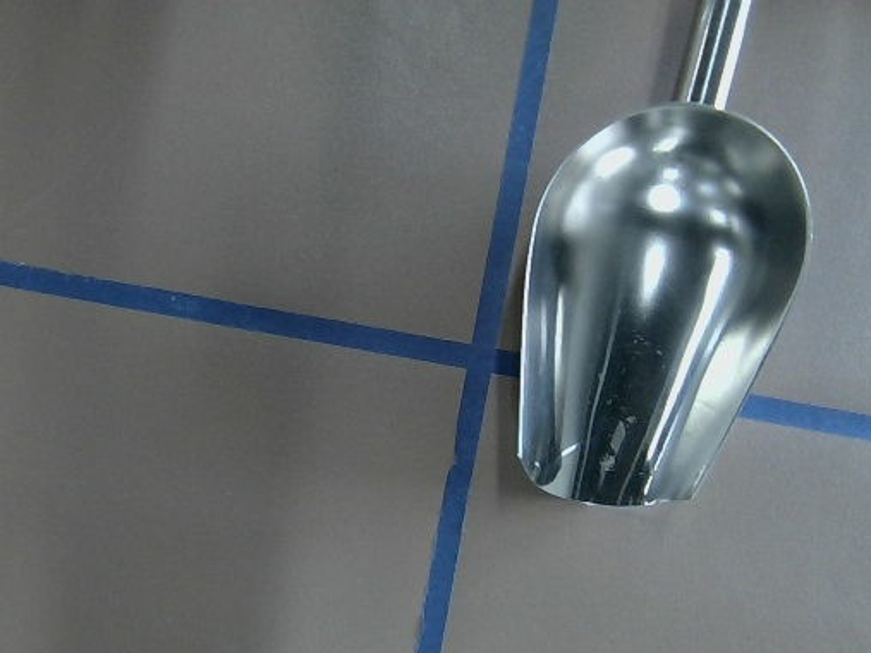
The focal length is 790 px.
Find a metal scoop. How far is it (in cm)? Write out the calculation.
Position in the image: (663, 299)
Edges: (538, 206), (791, 299)
Span in the image = √((791 − 538)² + (299 − 206)²) = 270 px
Actual span ≈ 9.6 cm
Distance from the camera = focal length × actual span ÷ span in the image = 790 × 9.6 ÷ 270 = 28.1 cm
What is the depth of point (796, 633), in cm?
31.7
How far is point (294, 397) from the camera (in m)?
0.318
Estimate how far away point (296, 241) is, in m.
0.318
